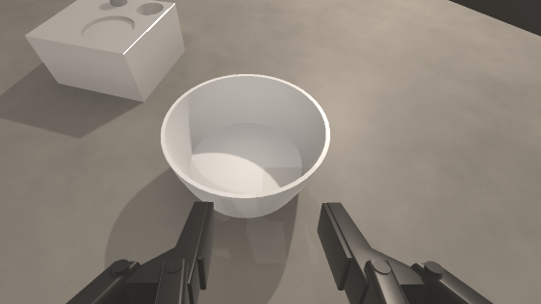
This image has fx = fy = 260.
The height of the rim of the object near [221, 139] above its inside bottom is 0.042 m.
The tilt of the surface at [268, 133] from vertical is 90 degrees.
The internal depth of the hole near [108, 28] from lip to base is 0.003 m.
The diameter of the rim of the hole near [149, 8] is 0.028 m.
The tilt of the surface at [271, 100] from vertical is 12 degrees.
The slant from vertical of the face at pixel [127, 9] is 88 degrees.
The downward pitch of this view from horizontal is 51 degrees.
